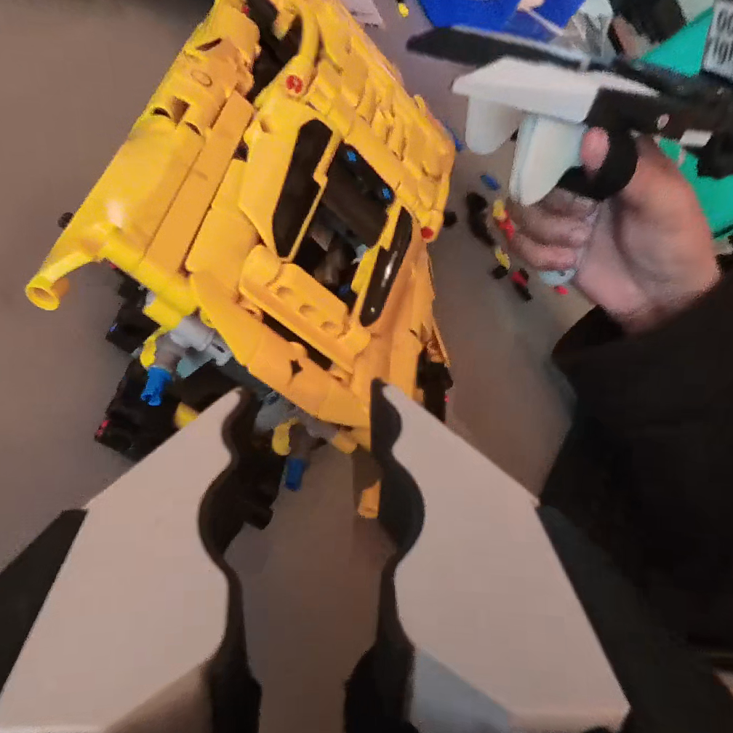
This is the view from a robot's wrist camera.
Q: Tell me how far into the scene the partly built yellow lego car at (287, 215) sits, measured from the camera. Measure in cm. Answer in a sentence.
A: Judging by eye, the partly built yellow lego car at (287, 215) is 16.5 centimetres from the camera.
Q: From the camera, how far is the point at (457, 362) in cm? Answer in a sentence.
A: Seen from the camera, the point at (457, 362) lies at a depth of 33.8 centimetres.
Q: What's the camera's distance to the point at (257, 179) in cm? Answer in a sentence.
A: Seen from the camera, the point at (257, 179) lies at a depth of 16.4 centimetres.
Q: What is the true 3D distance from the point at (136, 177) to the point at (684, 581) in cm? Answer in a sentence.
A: Measured in 3D, the distance from the point at (136, 177) to the point at (684, 581) is 38.6 centimetres.
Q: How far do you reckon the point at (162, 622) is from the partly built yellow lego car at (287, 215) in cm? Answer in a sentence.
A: The real-world distance between the point at (162, 622) and the partly built yellow lego car at (287, 215) is approximately 12.1 centimetres.
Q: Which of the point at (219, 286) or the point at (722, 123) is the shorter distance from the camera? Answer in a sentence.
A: In the depth comparison of the point at (219, 286) and the point at (722, 123), the closer one is the point at (219, 286).
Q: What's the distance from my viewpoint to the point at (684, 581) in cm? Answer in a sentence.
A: The estimated depth of the point at (684, 581) from the camera is 37.1 centimetres.
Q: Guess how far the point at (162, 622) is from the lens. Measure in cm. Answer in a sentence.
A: Looking through the camera, the point at (162, 622) is about 6.9 centimetres away.
